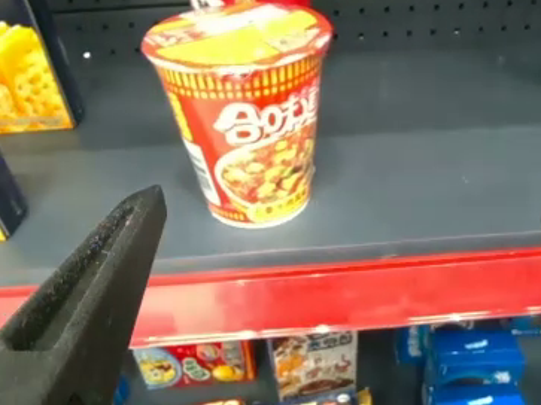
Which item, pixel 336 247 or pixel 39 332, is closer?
pixel 39 332

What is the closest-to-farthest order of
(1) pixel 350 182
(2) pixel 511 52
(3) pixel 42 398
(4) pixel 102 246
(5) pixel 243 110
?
1. (3) pixel 42 398
2. (4) pixel 102 246
3. (5) pixel 243 110
4. (1) pixel 350 182
5. (2) pixel 511 52

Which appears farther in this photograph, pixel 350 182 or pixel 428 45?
pixel 428 45

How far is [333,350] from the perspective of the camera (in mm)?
556

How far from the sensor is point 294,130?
0.829 ft

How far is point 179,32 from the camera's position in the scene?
252 millimetres

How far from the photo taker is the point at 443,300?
269mm

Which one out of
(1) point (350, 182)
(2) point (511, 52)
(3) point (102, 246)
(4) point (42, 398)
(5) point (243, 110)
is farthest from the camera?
(2) point (511, 52)

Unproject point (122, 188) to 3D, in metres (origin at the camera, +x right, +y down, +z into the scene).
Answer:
(-0.095, -0.009, 0.329)

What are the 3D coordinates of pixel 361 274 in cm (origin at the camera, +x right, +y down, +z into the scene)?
(5.0, 4.0, 26.4)

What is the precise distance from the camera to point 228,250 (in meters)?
0.272

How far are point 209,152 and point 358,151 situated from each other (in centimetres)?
12.8

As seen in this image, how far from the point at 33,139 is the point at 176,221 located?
0.160m

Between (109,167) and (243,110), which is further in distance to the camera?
(109,167)

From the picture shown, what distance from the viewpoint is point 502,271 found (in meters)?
0.264

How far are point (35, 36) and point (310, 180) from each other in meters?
0.216

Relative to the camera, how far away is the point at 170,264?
27.1 centimetres

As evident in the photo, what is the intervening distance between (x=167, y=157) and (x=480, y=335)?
0.376m

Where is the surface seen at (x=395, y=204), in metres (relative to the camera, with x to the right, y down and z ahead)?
(0.077, 0.002, 0.294)

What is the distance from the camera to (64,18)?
0.488m

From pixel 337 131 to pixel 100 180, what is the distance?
0.169 metres

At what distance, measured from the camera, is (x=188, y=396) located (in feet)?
1.956

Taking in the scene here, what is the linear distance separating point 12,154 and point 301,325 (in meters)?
0.247
